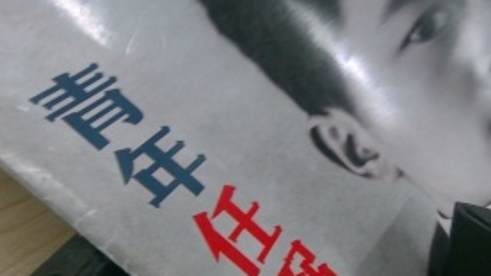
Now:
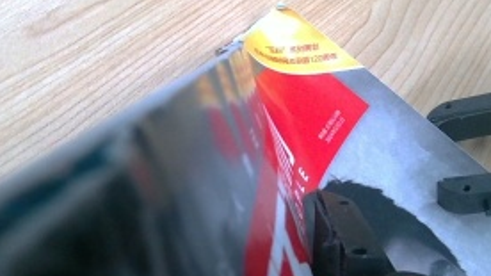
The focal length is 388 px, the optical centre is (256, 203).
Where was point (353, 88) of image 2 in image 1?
out of view
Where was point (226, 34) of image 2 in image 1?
out of view
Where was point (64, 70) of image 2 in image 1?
out of view
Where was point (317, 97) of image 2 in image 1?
out of view
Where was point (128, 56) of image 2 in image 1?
out of view
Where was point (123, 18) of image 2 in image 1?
out of view
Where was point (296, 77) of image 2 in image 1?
out of view
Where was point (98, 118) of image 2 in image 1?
out of view
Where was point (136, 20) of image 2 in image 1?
out of view
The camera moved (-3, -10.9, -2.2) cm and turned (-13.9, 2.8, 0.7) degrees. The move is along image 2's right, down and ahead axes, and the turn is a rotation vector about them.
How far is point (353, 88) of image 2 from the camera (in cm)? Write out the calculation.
Same point in image 1: out of view, so can't triangulate
Estimated depth ≈ 18.5 cm
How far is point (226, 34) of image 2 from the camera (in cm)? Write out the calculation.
Same point in image 1: out of view, so can't triangulate
Estimated depth ≈ 18.4 cm
